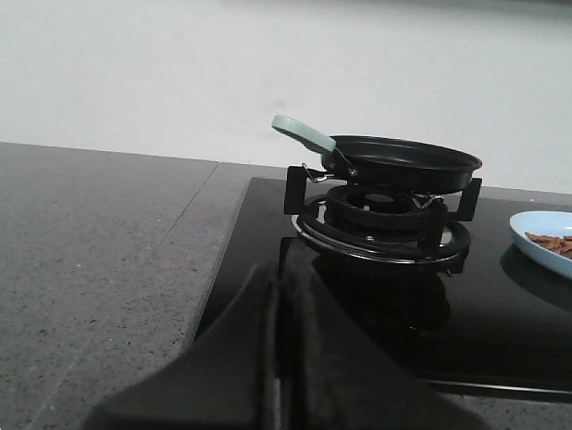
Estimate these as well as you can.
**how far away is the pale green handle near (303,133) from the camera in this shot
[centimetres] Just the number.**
36.9

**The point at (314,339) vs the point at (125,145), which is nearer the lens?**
point at (314,339)

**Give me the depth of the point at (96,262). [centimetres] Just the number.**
37.0

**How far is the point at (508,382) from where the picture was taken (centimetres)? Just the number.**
26.8

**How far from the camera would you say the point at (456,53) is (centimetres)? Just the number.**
68.3

